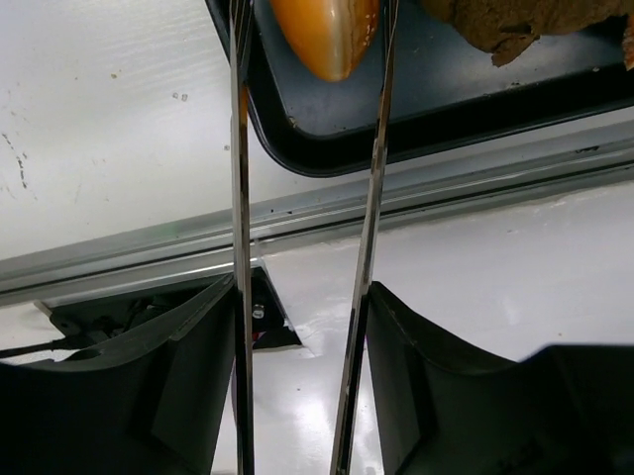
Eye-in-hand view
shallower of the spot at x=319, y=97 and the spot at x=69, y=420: The spot at x=69, y=420.
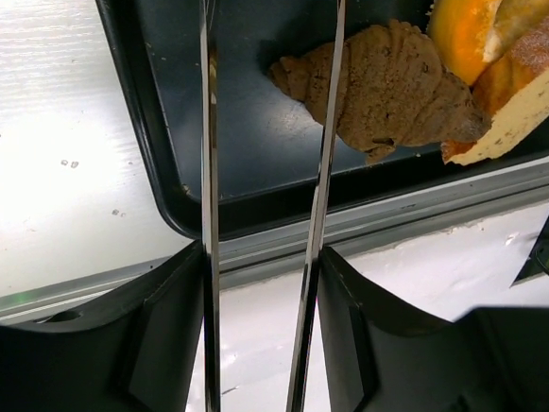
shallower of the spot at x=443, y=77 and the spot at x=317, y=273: The spot at x=317, y=273.
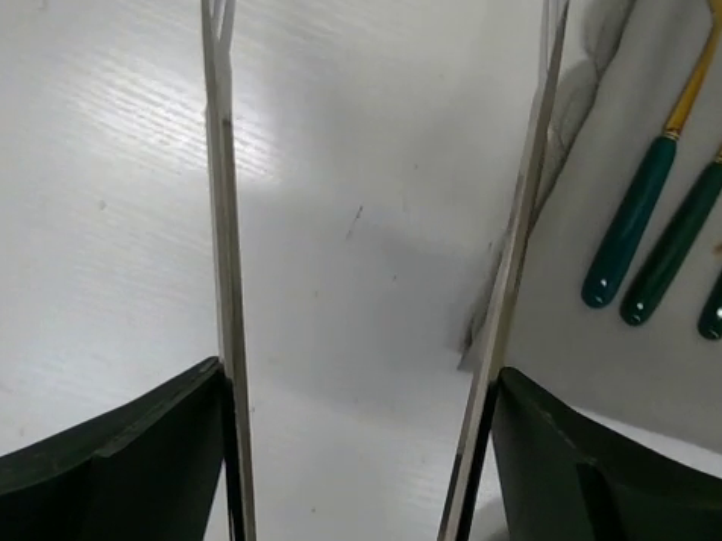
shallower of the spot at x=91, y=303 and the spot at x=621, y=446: The spot at x=621, y=446.
